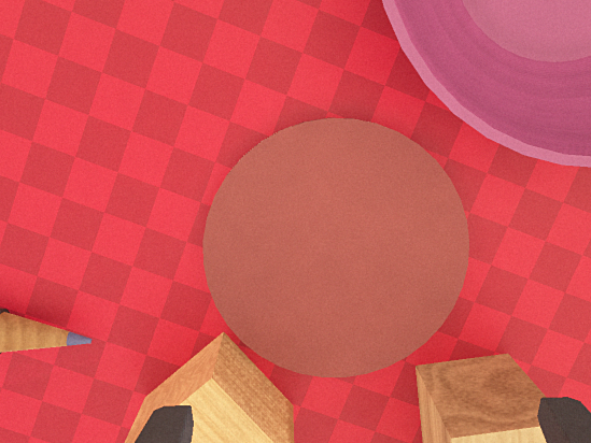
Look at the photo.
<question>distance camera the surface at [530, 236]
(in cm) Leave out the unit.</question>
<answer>21.8</answer>
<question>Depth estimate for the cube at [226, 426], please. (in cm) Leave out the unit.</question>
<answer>18.9</answer>
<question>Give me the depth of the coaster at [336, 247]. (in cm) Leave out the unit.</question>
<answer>21.3</answer>
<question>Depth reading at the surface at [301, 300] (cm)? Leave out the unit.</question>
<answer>21.6</answer>
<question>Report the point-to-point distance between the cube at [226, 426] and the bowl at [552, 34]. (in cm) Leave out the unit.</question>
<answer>15.9</answer>
